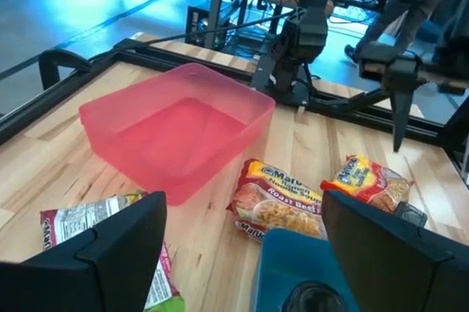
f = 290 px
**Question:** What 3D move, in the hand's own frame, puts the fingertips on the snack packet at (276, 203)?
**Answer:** Right 2.0 inches / down 4.5 inches / forward 8.0 inches

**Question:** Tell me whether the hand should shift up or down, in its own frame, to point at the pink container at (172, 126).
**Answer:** Down

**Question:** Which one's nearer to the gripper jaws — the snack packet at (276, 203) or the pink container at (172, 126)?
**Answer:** The snack packet

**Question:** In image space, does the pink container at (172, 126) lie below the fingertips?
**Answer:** No

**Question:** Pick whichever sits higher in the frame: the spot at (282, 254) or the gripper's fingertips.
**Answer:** The gripper's fingertips

